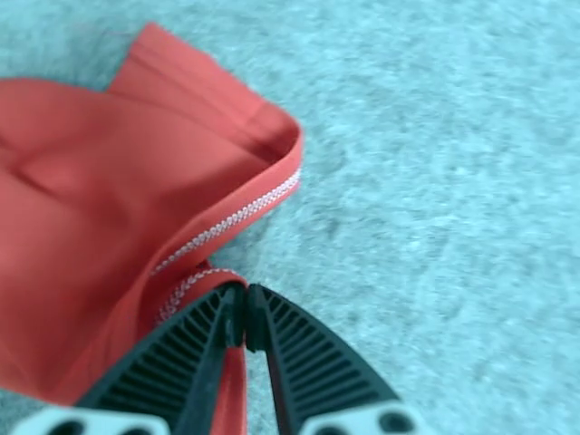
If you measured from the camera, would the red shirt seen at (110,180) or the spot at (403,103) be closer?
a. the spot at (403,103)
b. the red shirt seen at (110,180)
b. the red shirt seen at (110,180)
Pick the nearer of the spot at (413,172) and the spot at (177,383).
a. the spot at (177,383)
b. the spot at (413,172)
a. the spot at (177,383)
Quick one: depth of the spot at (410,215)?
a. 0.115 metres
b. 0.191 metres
b. 0.191 metres
